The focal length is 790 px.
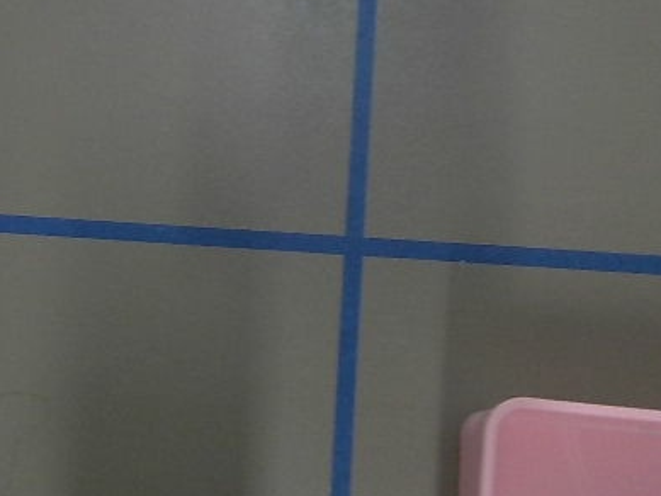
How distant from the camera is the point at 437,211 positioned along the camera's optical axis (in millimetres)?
421

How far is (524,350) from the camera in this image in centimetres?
41.1

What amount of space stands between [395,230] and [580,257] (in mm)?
96

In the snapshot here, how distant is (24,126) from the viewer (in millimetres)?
425

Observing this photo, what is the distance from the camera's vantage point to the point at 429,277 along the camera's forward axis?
41.6 cm

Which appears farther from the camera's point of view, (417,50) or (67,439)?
(417,50)

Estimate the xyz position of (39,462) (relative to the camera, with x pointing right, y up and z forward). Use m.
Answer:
(-0.150, -0.111, 0.397)

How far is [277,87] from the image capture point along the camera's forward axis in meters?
0.431

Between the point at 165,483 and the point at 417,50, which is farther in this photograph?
the point at 417,50

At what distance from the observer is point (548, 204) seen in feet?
1.390

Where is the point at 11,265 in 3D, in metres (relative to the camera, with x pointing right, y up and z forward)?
(-0.172, -0.010, 0.412)

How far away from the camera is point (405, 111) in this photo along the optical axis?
430 millimetres

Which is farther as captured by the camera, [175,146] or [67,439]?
[175,146]

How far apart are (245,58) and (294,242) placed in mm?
107

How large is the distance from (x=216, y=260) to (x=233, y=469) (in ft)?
0.354

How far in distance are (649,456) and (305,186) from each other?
21.9 centimetres

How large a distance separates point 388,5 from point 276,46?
66 millimetres

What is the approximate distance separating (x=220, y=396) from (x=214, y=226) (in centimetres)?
9.0

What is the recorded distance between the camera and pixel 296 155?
425mm

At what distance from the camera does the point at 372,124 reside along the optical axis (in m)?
0.429

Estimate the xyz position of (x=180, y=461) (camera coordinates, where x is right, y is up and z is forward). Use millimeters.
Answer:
(-76, -109, 398)
